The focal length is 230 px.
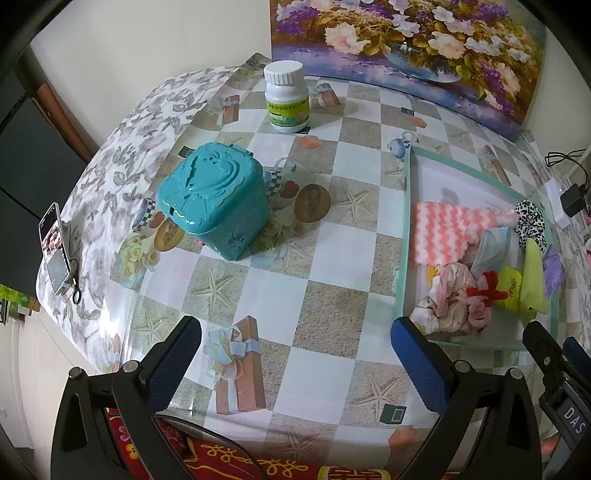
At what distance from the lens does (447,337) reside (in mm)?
177

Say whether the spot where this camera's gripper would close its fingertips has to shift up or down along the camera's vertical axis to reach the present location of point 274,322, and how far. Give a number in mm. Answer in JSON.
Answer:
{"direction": "down", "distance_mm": 32}

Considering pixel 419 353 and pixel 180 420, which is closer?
pixel 419 353

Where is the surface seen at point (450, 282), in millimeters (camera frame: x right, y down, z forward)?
(142, 27, 171)

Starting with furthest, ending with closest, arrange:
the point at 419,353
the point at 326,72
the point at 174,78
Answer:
the point at 174,78 → the point at 326,72 → the point at 419,353

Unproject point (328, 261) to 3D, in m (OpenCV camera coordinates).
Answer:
(0.035, 0.008, 0.229)

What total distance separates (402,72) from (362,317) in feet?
1.506

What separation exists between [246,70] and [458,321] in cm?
58.0

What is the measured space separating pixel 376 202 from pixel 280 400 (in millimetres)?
237

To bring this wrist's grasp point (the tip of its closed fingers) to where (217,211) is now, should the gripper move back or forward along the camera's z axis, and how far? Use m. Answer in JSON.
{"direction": "forward", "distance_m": 0.028}

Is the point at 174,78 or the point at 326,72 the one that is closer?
the point at 326,72

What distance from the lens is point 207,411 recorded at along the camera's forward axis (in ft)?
0.581

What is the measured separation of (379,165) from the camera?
0.270 m

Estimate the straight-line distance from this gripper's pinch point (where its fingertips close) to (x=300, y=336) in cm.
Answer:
8.6

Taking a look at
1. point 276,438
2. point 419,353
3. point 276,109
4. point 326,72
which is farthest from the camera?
point 326,72

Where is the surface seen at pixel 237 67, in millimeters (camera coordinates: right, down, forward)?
(-145, -476, 420)

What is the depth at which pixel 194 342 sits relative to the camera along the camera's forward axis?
0.096 metres

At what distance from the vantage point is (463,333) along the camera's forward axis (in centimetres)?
17.4

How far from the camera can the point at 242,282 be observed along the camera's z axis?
0.227 m

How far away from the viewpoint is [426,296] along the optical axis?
0.612ft

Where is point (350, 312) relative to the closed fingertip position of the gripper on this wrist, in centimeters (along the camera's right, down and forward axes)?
(5.4, 2.2, 7.9)

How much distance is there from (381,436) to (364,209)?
0.805ft

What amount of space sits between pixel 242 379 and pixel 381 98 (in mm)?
481

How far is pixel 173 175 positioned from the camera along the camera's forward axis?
17.3 centimetres

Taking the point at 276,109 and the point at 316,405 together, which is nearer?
the point at 316,405

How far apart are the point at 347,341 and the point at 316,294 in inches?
2.16

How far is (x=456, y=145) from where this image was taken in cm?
28.0
